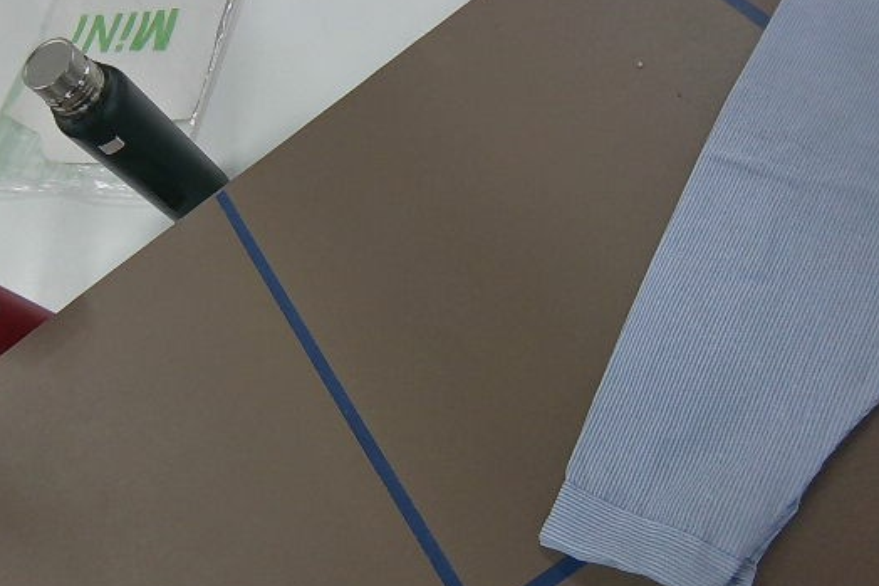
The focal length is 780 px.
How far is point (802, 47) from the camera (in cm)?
53.8
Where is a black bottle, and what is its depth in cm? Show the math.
Position in the image: (98, 108)
Edge pixels: (91, 155), (148, 98)
Size in pixels = √((148 − 91)² + (155 − 98)²) = 81 px
Real size ≈ 6.8 cm
Depth = focal length × real size ÷ size in pixels = 780 × 6.8 ÷ 81 = 65.5 cm
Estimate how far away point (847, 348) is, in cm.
45.8
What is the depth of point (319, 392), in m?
0.561
